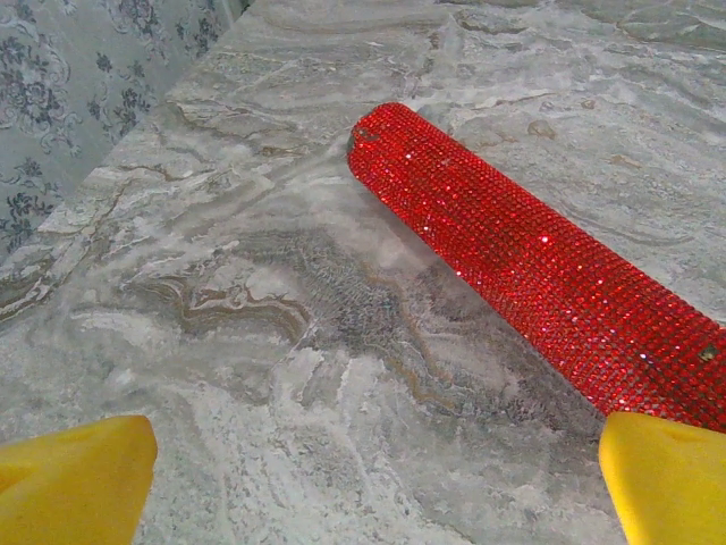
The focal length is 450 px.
deeper of pixel 210,489 and pixel 670,402 ... Pixel 210,489.
farther from camera (the glittery red stick @ 533,261 vs pixel 327,229) ... Pixel 327,229.
depth to pixel 43,333 ... 183 mm.
distance camera to pixel 237,244 ... 201 mm.
Euclidean distance pixel 43,333 to the glittery red stick @ 533,261 ... 194 mm.
